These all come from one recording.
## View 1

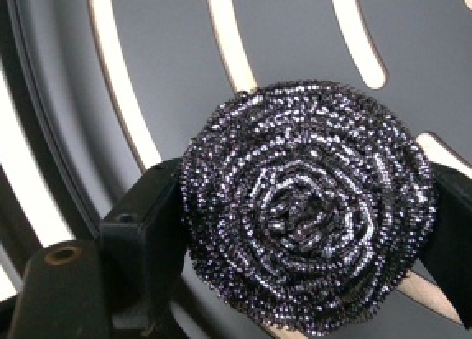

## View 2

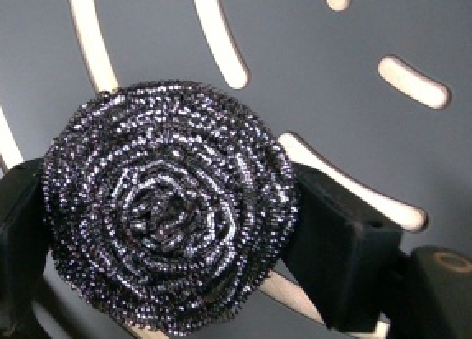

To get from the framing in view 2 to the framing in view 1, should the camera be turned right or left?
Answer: left
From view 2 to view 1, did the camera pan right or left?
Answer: left
